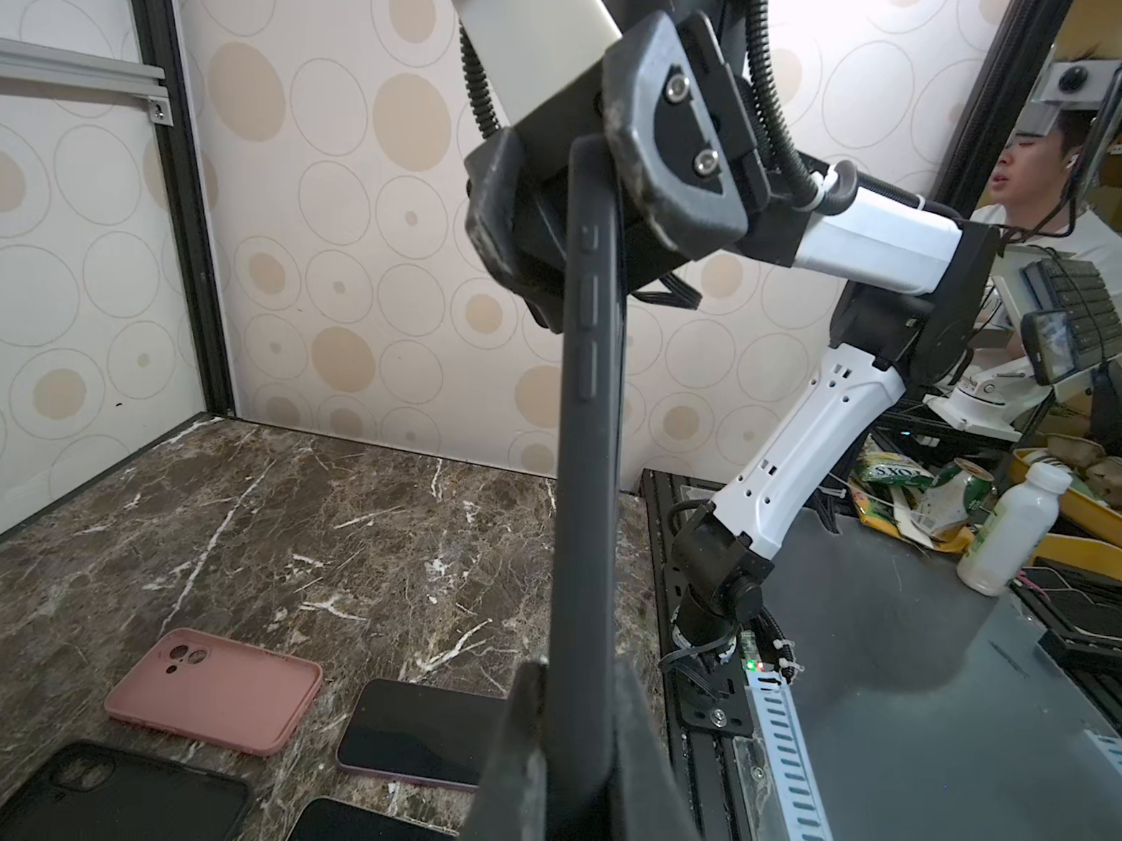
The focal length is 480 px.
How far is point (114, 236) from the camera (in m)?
0.612
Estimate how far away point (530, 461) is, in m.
0.830
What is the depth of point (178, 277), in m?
0.710
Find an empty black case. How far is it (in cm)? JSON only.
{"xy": [113, 793], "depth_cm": 34.2}
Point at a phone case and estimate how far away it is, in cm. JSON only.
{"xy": [586, 427], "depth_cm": 8.3}
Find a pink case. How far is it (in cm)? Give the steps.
Location: (219, 689)
Opposite edges: (131, 668), (304, 714)
Size in pixels = sqrt((304 - 131)^2 + (714 - 668)^2) = 179 px
Actual size ≈ 15.9 cm
Depth = focal length * actual size / size in pixels = 480 * 15.9 / 179 = 42.6 cm
